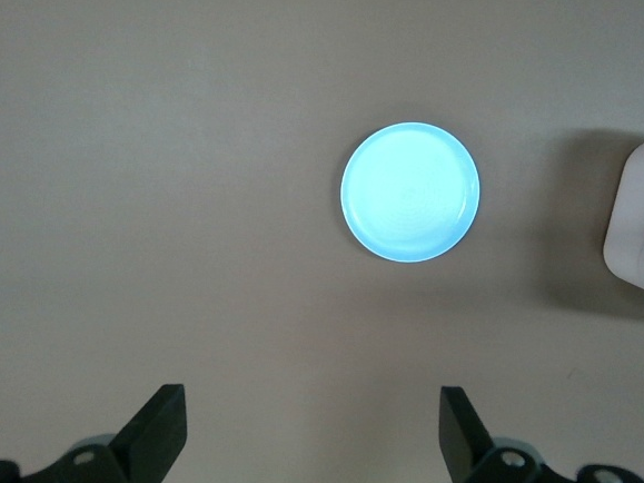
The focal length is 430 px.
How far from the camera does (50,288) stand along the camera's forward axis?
0.620 m

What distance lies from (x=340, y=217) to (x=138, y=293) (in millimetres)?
306

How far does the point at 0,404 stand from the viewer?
0.649 metres

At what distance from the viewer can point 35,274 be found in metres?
0.617

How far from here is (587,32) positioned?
21.67 inches

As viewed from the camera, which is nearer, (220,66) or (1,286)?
(220,66)

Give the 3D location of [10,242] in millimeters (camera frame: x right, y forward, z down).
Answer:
(-431, 611, 1)

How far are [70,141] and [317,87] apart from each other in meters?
0.338

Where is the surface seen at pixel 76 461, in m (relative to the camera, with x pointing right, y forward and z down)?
(-0.059, 0.105, 0.053)

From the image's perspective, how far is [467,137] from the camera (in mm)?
575

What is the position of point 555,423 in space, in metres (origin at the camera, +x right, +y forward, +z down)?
(0.357, 0.636, 0.278)

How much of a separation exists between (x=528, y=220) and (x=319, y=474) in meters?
0.490

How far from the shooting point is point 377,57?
56.2 cm

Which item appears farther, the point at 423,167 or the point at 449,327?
the point at 449,327

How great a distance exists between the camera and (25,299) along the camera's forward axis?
2.044ft

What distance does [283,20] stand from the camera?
558 mm

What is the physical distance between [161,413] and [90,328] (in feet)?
1.889

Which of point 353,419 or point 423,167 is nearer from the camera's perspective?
point 423,167

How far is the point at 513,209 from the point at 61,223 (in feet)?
2.050

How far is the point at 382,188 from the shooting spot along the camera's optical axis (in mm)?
583

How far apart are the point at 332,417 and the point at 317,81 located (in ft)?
1.575
